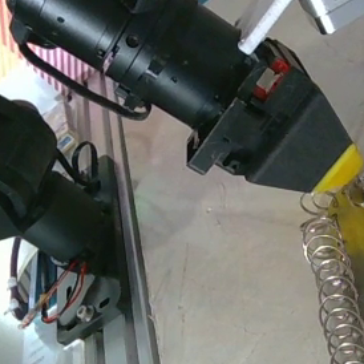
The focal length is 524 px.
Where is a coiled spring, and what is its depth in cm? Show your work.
Pixel: (339, 291)
Edges: (320, 324), (360, 314)
Size in pixels = sqrt((360 - 320)^2 + (324 - 314)^2) = 41 px
Real size ≈ 2.3 cm
Distance from the camera = focal length * real size / size in pixels = 524 * 2.3 / 41 = 29.4 cm
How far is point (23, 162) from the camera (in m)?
0.379
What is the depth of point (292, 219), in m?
0.339
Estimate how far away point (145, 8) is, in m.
0.227
